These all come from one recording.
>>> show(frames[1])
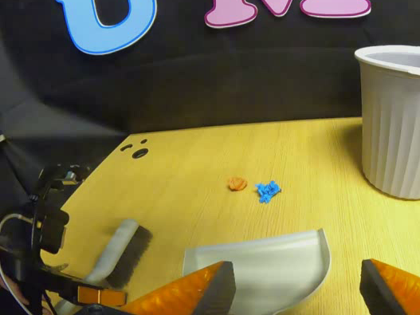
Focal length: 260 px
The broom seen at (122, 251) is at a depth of 15.0 inches.
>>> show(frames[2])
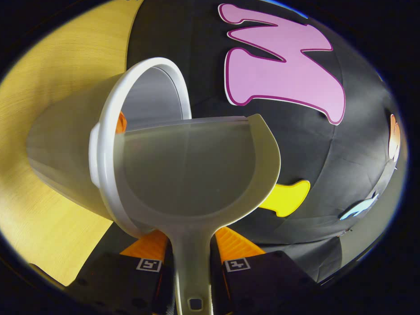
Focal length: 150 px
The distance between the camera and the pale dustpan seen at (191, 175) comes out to 6.5 inches.
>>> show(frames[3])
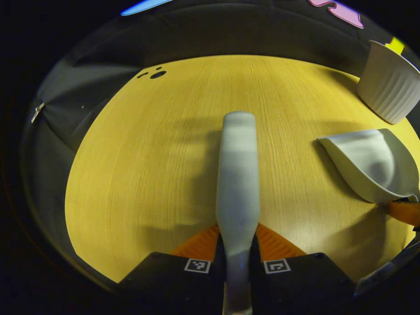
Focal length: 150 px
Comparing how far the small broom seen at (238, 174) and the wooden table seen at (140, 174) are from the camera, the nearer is the small broom.
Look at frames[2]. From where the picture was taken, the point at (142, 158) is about 6.5 inches away.
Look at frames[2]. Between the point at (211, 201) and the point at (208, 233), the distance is 1.9 inches.
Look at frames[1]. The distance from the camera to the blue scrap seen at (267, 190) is 17.9 inches.
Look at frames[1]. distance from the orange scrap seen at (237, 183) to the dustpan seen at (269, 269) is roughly 8.3 inches
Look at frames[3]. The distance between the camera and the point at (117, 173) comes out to 8.2 inches.
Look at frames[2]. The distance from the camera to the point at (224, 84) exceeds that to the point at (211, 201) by 5.1 inches.
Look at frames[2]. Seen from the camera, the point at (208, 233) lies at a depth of 4.3 inches.
